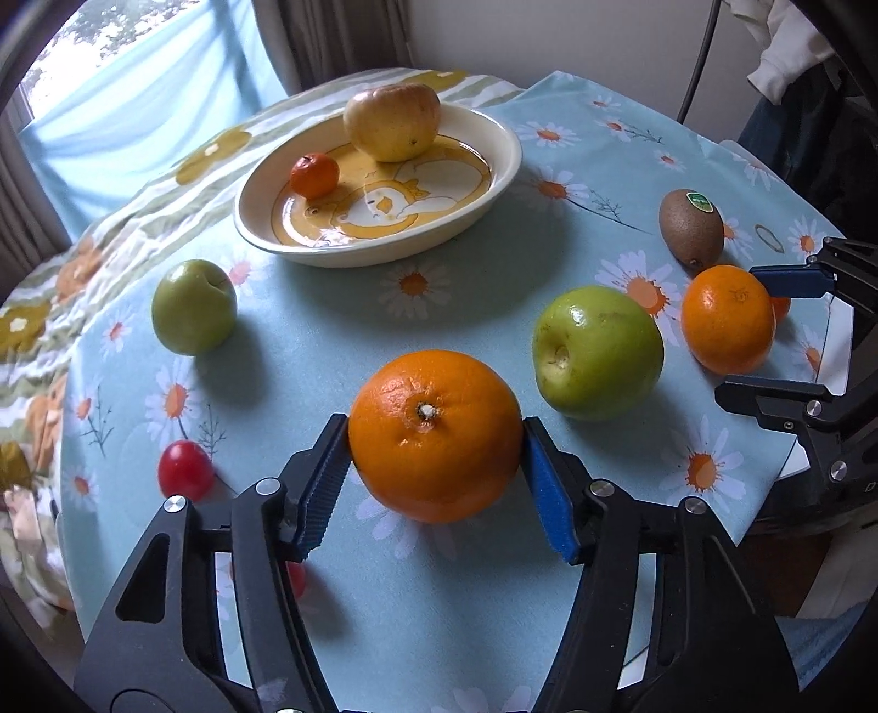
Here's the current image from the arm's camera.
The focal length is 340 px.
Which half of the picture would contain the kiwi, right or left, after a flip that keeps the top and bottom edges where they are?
left
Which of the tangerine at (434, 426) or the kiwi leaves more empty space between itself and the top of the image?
the tangerine
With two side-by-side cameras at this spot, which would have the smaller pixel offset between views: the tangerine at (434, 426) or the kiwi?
the kiwi
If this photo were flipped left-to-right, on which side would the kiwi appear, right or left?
left
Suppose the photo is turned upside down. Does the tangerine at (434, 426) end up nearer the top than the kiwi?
yes
